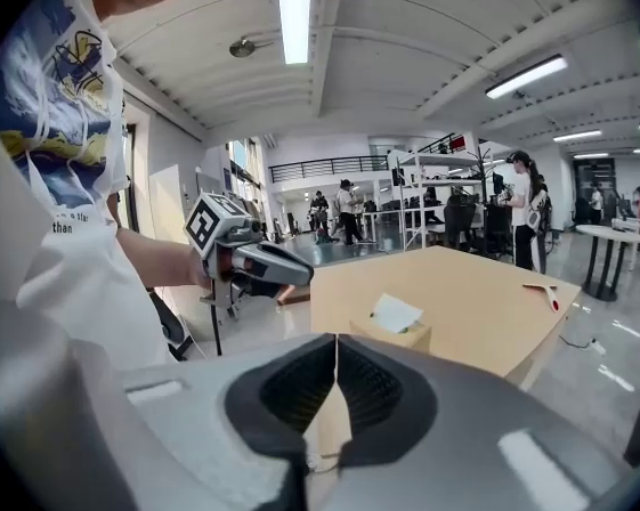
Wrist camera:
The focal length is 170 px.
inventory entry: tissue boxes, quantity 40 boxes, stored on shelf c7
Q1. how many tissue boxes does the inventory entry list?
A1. 40 boxes

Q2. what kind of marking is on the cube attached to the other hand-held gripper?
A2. black and white square tag patterns

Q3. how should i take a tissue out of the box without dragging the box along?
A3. hold the box, pull gently upward

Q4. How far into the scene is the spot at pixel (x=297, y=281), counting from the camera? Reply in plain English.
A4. The camera depth at the spot at pixel (x=297, y=281) is 0.23 meters.

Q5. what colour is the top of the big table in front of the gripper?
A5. the table top is a light tan colour.

